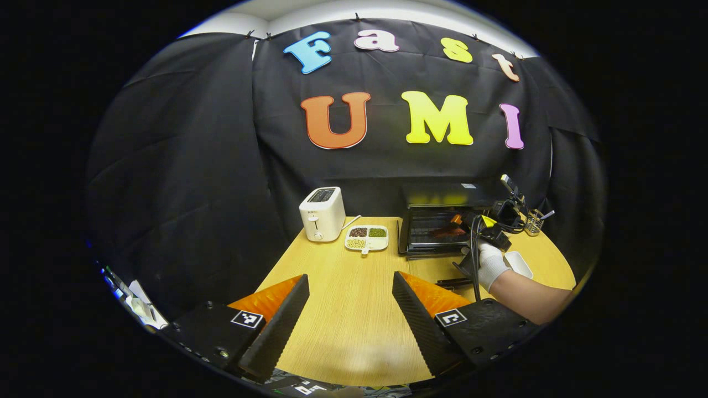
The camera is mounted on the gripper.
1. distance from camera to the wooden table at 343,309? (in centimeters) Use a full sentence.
The z-distance from the camera to the wooden table at 343,309 is 35 cm.
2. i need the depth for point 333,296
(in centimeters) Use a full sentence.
The z-distance from the camera to point 333,296 is 39 cm.
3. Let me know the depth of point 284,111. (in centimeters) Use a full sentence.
In camera coordinates, point 284,111 has a depth of 66 cm.
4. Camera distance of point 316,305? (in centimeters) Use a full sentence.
From the lens, point 316,305 is about 36 cm away.
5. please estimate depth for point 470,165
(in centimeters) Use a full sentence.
The camera is separated from point 470,165 by 69 cm.
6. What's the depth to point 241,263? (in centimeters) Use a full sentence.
From the lens, point 241,263 is about 69 cm away.
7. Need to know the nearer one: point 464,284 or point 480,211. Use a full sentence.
Of point 464,284 and point 480,211, the one in front from the camera's view is point 464,284.
